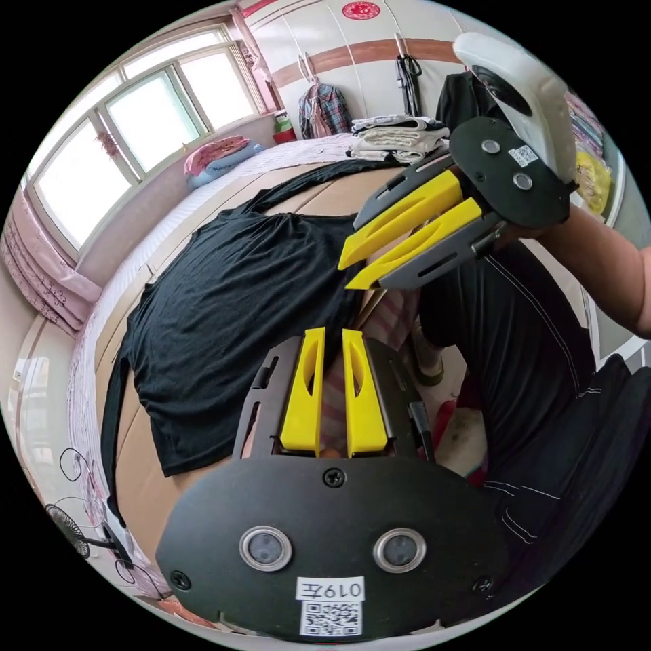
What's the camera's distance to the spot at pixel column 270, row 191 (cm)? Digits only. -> 63.1
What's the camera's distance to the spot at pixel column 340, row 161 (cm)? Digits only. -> 62.2
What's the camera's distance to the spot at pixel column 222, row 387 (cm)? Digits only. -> 29.0
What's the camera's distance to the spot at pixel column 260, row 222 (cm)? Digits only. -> 48.1
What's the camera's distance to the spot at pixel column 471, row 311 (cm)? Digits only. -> 31.2
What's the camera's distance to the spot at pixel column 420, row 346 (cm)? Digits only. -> 83.7
